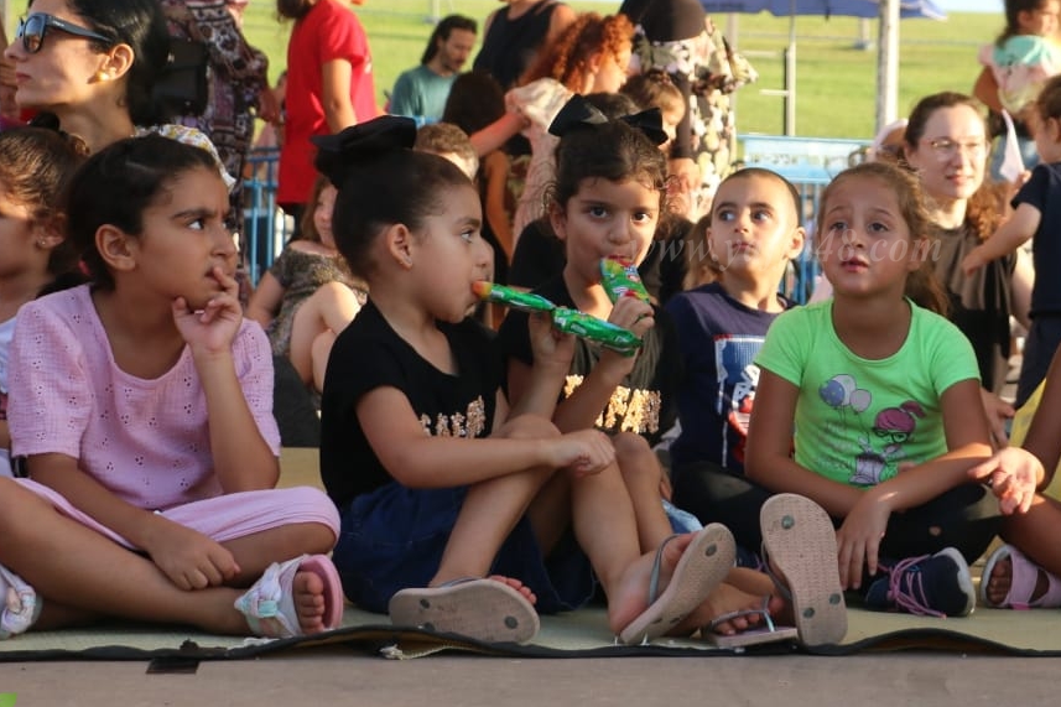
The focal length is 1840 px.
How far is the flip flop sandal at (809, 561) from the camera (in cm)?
320.3
